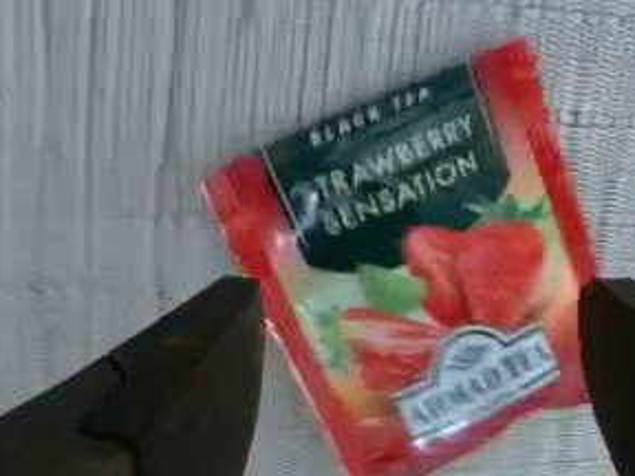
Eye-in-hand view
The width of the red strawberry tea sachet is 0.064 meters.
